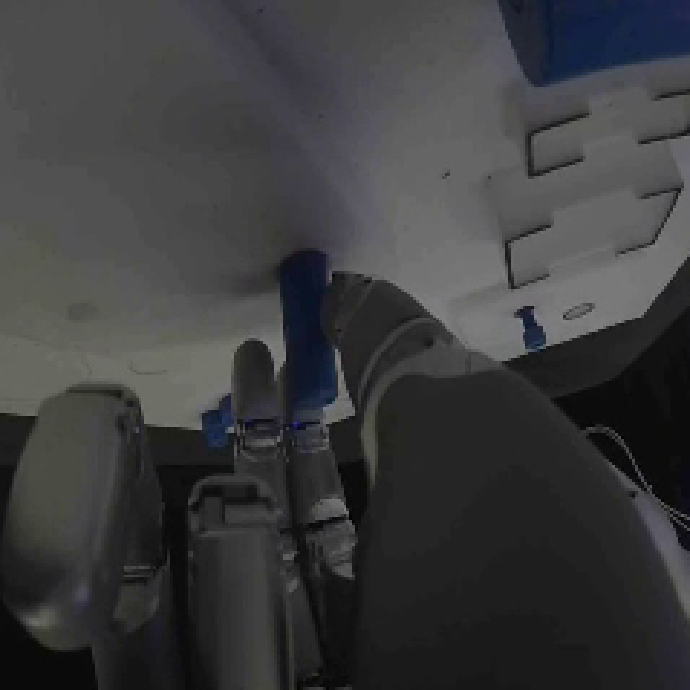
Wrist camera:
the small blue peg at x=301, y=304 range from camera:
12.8 cm
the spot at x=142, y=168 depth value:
9.3 cm
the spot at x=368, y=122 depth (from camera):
10.1 cm
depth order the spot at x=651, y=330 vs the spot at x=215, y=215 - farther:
the spot at x=651, y=330
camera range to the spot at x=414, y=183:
12.5 cm
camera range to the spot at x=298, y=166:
10.9 cm
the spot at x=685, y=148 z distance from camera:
11.2 cm
